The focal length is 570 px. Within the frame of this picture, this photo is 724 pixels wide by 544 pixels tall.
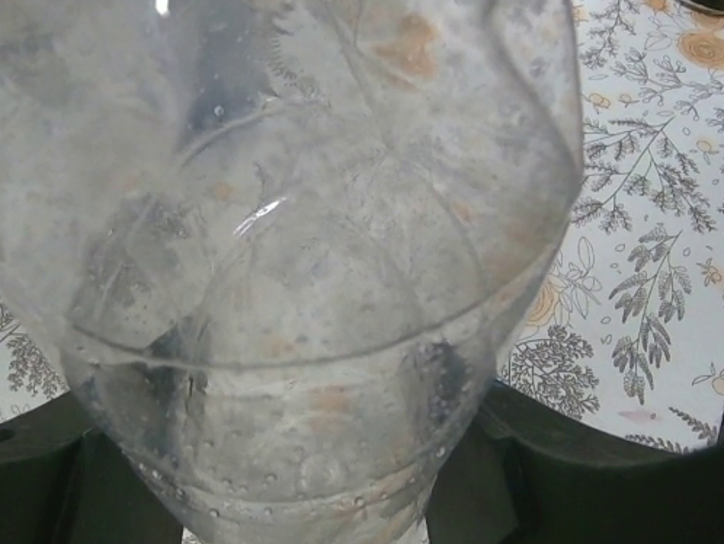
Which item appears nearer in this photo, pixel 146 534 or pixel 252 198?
pixel 146 534

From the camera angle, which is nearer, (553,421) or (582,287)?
(553,421)

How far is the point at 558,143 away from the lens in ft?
1.182

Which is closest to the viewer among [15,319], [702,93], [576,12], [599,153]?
[15,319]

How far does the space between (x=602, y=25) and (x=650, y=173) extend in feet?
0.444

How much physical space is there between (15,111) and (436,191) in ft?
0.816

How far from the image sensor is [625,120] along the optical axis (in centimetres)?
37.0

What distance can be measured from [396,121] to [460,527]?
0.936 ft

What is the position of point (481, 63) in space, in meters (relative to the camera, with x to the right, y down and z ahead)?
(0.079, -0.139, 0.385)

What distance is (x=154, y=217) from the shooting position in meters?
0.296

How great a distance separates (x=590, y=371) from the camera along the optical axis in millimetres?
280

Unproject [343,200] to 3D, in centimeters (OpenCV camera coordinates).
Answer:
(-1.1, -4.0, 31.8)

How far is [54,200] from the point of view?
297 mm

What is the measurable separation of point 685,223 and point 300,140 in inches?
8.71

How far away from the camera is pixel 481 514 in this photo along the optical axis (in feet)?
0.266

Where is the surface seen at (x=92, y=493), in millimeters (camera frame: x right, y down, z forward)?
(-35, 29, 71)

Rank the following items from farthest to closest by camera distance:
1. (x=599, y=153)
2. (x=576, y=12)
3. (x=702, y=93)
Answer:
1. (x=576, y=12)
2. (x=702, y=93)
3. (x=599, y=153)

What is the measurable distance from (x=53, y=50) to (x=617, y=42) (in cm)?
37.1

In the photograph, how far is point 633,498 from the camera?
4.7cm

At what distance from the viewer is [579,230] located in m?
0.322

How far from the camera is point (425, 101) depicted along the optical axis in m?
0.357

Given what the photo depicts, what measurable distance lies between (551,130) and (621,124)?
43 millimetres

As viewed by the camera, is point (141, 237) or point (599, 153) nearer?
point (141, 237)
